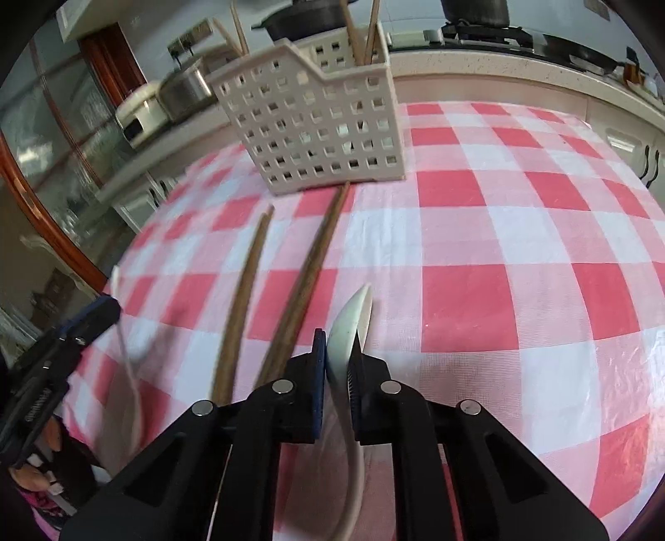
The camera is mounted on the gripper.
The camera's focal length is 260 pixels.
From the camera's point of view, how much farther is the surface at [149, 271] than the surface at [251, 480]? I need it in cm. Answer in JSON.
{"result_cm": 22.9}
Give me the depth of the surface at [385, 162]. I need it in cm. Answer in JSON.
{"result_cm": 20.7}
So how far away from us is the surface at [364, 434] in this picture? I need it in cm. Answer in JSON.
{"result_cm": 6.6}
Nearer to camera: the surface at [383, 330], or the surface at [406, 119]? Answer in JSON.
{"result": "surface at [383, 330]"}
